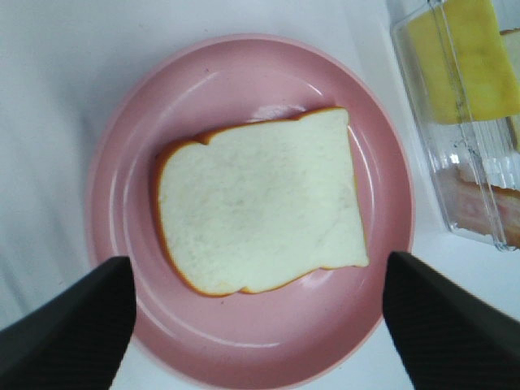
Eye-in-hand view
Determine whether the bread slice at 255,201 is wider than 10 centimetres. Yes or no? -> Yes
